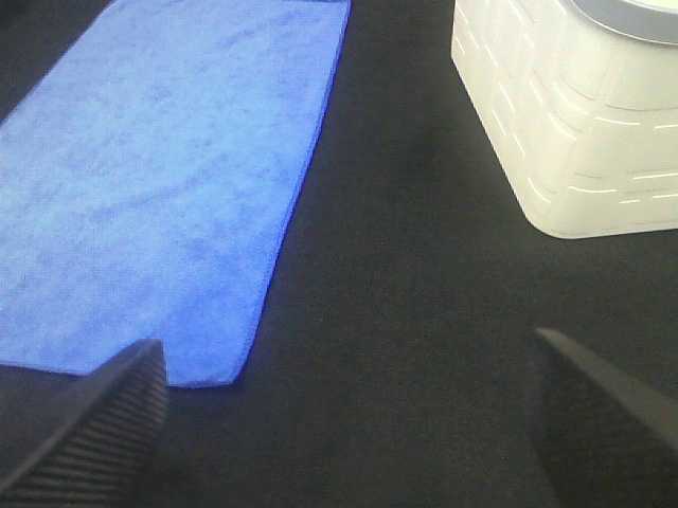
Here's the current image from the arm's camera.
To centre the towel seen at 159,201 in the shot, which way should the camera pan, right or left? Left
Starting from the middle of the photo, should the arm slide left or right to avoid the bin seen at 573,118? Left
